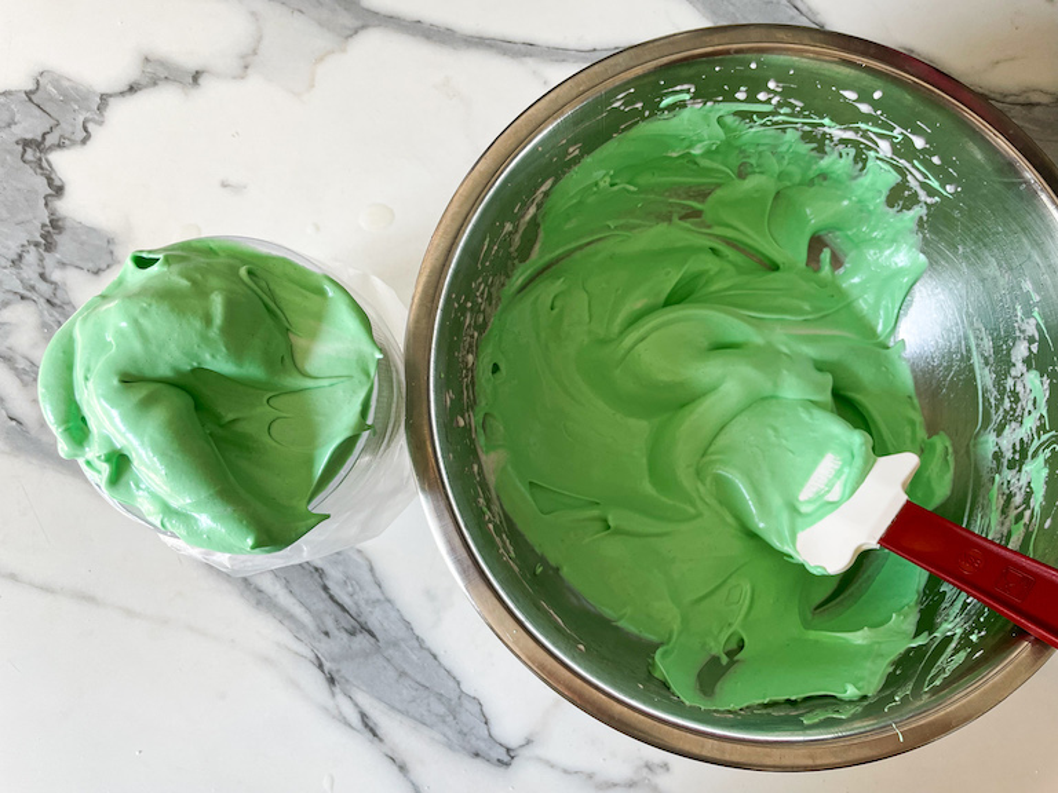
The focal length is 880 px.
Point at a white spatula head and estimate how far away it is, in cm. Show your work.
Position in the image: (858, 516)
Opposite edges: (810, 566), (918, 456)
Size in the image = sqrt((918 - 810)^2 + (566 - 456)^2) = 154 px
Physical size: about 5.6 cm
Depth = focal length * physical size / size in the image = 880 * 5.6 / 154 = 32.0 cm
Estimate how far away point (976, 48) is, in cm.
36.8
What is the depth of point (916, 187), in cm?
33.9
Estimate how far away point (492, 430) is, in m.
0.33
